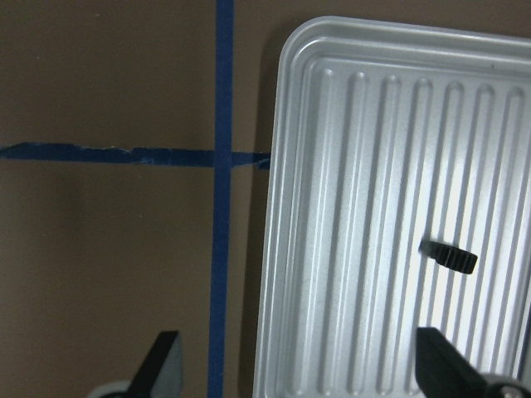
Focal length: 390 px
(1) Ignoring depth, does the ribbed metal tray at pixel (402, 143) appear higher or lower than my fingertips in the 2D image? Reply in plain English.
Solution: In the 2D image, the ribbed metal tray at pixel (402, 143) appears higher than the fingertips.
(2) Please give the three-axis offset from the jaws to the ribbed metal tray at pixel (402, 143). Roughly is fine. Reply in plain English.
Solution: 3 inches right, 3 inches up and 3 inches forward in the hand's frame.
